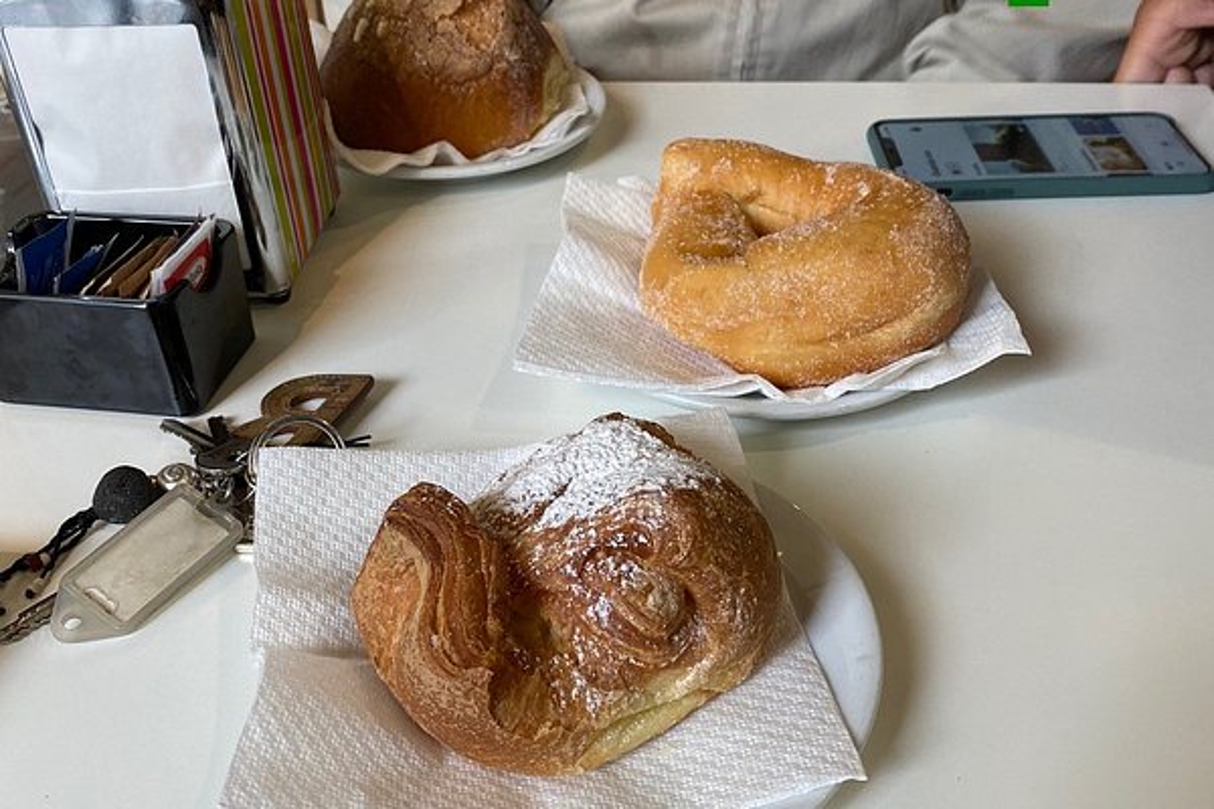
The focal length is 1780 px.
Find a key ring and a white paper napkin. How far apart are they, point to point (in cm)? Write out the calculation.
Key ring: at (280, 429), depth ≈ 61.6 cm
White paper napkin: at (656, 361), depth ≈ 65.0 cm
Offset across the image ≈ 13.4 cm
Depth offset = 65.0 − 61.6 = 3.4 cm
Distance = √(offset across the image² + depth offset²) = √(13.4² + 3.4²) = 13.8 cm
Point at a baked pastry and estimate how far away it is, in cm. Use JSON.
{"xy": [571, 601], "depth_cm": 51.4}
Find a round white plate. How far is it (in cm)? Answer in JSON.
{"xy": [518, 158], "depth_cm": 79.5}
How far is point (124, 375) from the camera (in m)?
0.633
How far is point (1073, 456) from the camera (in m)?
0.627
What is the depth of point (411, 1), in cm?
77.4
